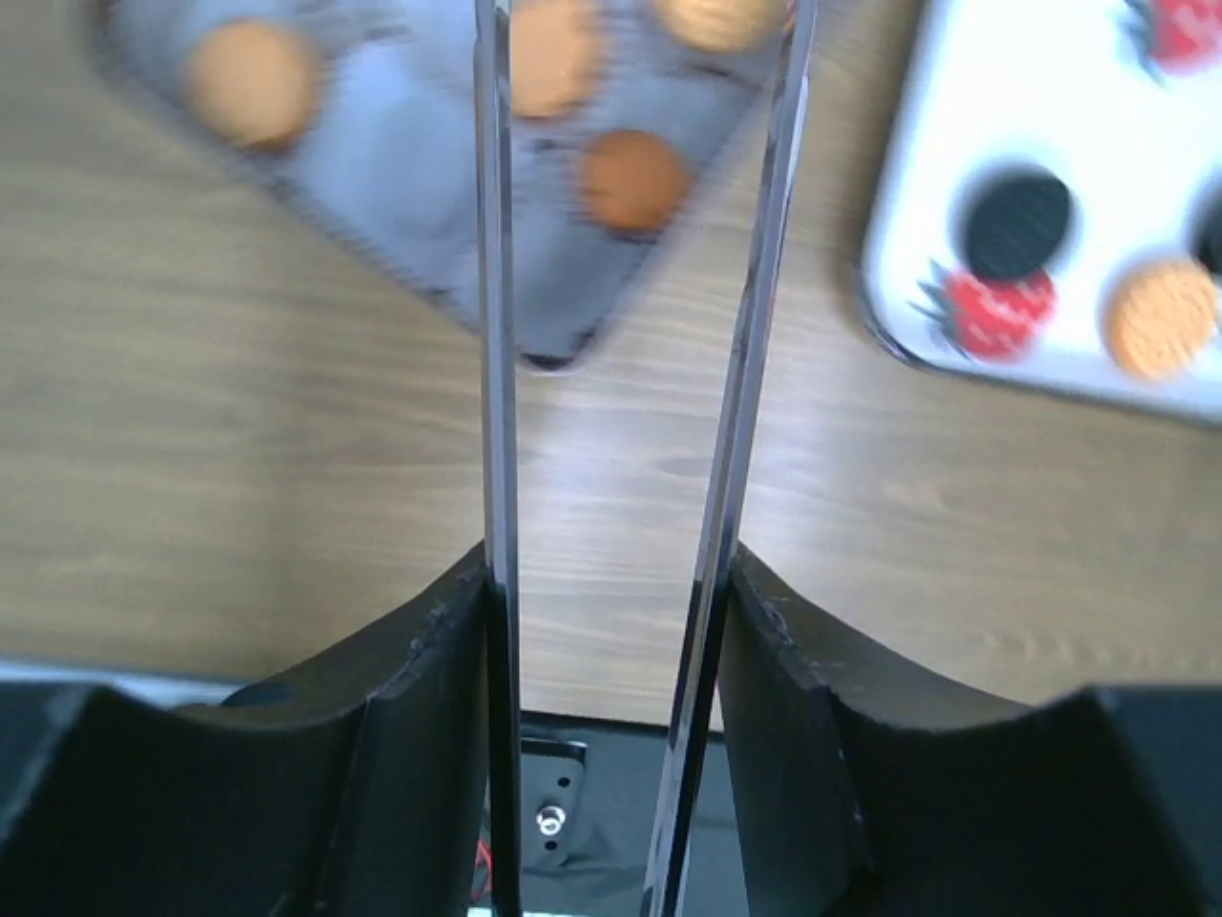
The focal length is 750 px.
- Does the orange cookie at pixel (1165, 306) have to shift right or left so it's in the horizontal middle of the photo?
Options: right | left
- left
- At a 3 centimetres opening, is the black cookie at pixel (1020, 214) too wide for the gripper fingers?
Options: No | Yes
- Yes
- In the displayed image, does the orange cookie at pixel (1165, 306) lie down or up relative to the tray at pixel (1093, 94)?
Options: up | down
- down
